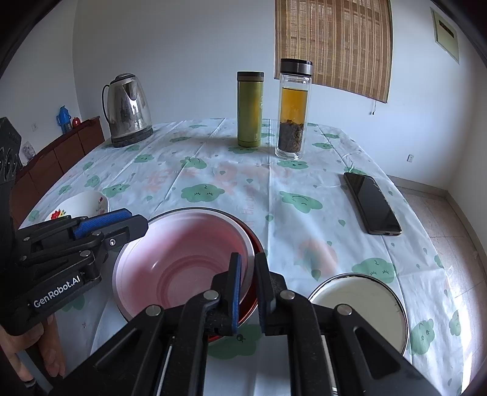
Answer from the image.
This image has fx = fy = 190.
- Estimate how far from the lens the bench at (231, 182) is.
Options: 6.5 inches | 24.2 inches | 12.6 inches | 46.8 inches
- 12.6 inches
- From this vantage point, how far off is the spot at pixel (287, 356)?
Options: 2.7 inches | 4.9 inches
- 4.9 inches
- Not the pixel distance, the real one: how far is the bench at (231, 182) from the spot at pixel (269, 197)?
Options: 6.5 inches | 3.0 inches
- 3.0 inches
